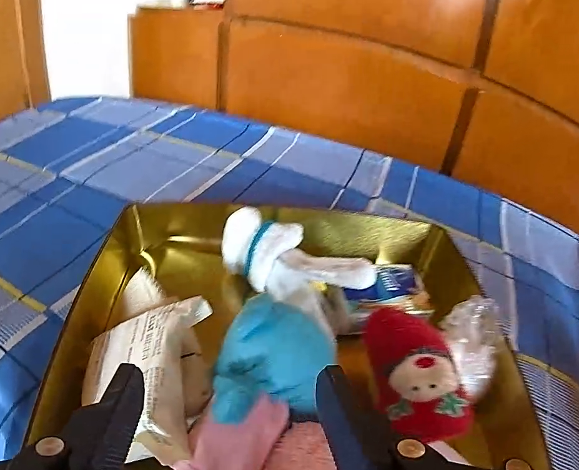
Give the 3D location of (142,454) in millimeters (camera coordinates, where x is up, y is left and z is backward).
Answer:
(-99, 63, -143)

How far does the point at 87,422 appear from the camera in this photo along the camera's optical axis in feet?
0.241

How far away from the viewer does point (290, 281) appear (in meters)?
0.255

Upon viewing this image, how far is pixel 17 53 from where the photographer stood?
120.1 centimetres

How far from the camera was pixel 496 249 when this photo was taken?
0.392m

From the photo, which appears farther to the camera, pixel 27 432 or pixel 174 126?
pixel 174 126

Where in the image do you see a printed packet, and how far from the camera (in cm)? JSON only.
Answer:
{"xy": [151, 353], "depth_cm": 17.1}

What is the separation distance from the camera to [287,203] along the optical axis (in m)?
0.396

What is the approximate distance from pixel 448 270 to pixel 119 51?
137.5 cm

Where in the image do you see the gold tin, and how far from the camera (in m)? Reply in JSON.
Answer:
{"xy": [82, 334], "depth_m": 0.201}

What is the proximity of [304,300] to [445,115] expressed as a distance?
37.8cm

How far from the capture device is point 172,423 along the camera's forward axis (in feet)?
0.496

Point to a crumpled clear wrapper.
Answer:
[476, 334]

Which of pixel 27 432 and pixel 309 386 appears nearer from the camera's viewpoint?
pixel 27 432

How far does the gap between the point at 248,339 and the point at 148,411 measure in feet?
0.191

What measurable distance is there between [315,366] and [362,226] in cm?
15.7

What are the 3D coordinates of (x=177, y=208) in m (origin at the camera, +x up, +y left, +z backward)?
(0.022, 0.089, -0.297)

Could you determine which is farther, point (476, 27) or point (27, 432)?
point (476, 27)

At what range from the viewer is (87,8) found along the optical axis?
1.143 m

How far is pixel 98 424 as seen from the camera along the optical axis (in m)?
0.073
